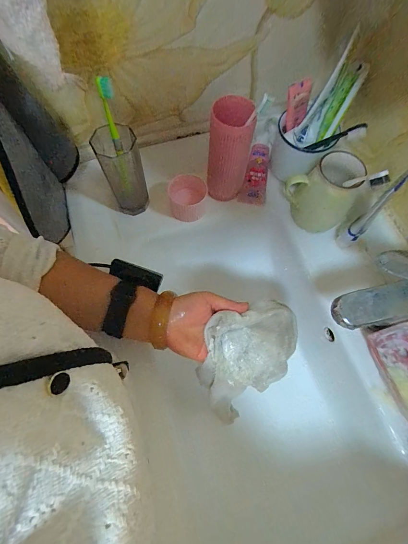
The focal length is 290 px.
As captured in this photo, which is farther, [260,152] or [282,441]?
[260,152]

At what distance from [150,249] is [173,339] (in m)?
0.201

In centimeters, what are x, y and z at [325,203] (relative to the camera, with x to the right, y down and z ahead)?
(17.7, -10.1, 41.9)

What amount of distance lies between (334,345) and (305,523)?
241 millimetres

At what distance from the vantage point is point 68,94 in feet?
1.292

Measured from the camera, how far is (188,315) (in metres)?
0.348

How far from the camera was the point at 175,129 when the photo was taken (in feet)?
1.711

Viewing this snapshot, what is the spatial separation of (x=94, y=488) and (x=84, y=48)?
0.457m

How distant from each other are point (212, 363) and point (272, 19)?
47.8 centimetres

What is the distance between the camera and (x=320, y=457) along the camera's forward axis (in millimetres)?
426

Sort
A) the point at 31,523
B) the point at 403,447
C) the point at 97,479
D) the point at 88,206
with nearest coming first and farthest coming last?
the point at 31,523 < the point at 97,479 < the point at 403,447 < the point at 88,206

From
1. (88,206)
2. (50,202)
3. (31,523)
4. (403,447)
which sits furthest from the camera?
(88,206)

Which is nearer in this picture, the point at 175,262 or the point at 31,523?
the point at 31,523

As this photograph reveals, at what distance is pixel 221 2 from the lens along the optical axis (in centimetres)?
37.6

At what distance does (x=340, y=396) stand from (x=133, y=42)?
579 mm

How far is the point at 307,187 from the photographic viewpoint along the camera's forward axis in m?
0.430

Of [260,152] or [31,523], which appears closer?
[31,523]

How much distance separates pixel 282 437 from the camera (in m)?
0.457

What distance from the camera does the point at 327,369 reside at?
0.453 metres

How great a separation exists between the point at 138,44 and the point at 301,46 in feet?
0.843

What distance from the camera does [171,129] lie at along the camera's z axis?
0.518m

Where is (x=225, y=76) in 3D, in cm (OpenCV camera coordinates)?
(3.5, -31.5, 46.4)

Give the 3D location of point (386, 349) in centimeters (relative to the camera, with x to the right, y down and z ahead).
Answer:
(26.0, 11.1, 40.9)
